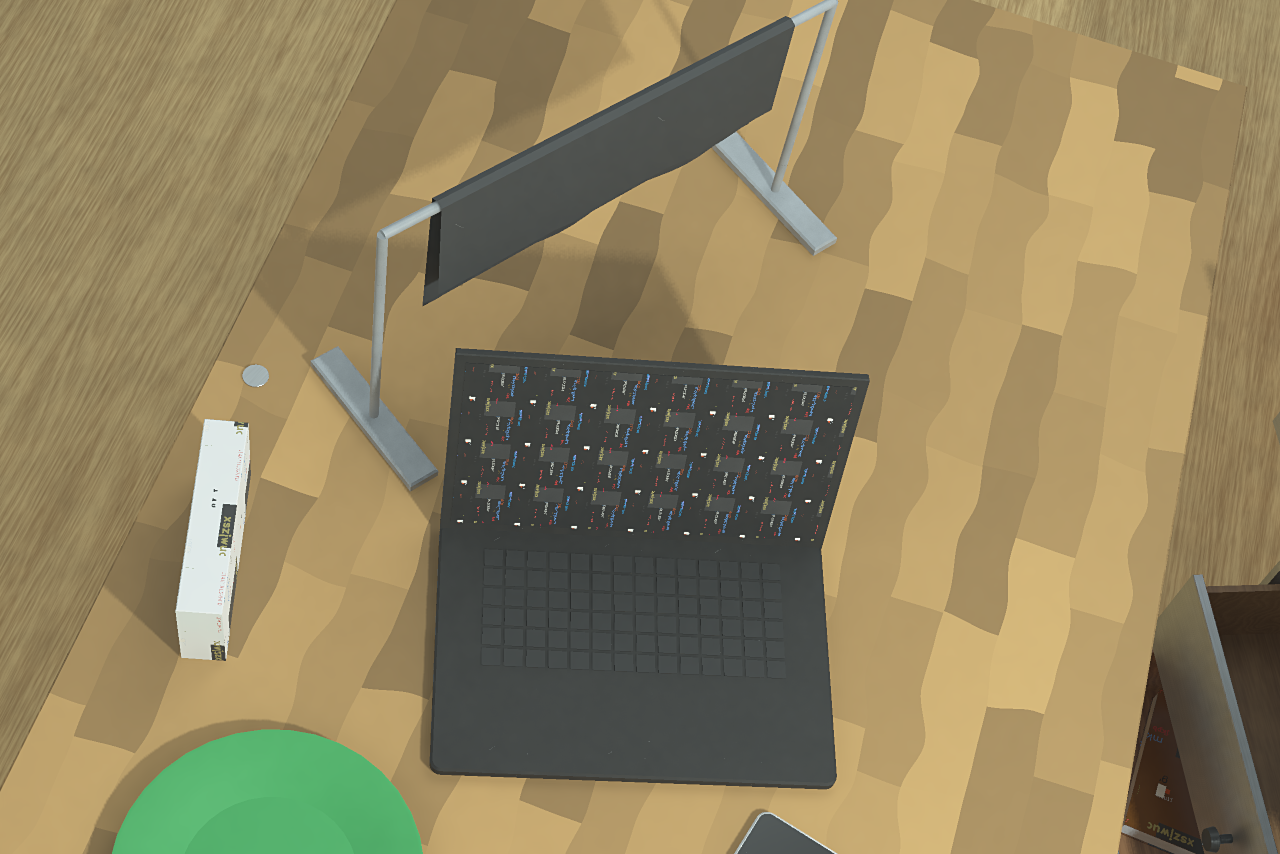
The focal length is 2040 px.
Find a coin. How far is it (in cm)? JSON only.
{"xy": [255, 376], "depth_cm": 186.1}
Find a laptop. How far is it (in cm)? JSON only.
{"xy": [637, 570], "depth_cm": 179.7}
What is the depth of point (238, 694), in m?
1.70
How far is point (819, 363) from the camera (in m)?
1.96
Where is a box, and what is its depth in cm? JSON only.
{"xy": [214, 540], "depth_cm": 167.1}
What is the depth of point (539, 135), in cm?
205.6
